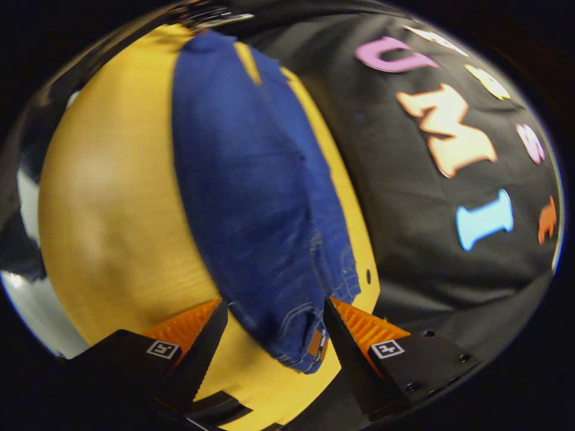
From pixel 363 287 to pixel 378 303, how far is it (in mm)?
339

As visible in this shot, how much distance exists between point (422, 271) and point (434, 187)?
36.3 cm

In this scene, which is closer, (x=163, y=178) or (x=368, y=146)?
(x=163, y=178)

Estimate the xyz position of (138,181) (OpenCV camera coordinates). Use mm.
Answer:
(-128, -35, 126)

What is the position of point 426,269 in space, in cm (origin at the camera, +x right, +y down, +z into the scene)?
(54.6, 23.2, 57.0)

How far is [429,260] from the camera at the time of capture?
559 mm

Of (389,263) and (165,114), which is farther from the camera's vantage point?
(389,263)

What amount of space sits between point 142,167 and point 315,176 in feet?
1.06

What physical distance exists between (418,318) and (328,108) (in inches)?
44.47

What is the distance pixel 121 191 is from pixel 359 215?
0.69 metres

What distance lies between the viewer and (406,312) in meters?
0.63

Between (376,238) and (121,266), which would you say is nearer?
(121,266)

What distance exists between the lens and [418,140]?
50.9cm

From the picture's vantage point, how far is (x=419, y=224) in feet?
1.86

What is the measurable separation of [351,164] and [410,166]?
0.760 ft

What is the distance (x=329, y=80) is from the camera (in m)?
0.62

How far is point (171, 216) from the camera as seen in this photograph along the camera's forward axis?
0.482ft

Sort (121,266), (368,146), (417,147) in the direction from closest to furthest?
(121,266) → (417,147) → (368,146)

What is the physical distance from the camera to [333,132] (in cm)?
69.8

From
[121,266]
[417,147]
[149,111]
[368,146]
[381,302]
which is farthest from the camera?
[381,302]

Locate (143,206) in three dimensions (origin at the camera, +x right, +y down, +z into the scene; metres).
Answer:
(-0.120, -0.010, 0.126)

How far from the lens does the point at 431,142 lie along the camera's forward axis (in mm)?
482

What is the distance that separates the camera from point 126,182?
0.12 meters
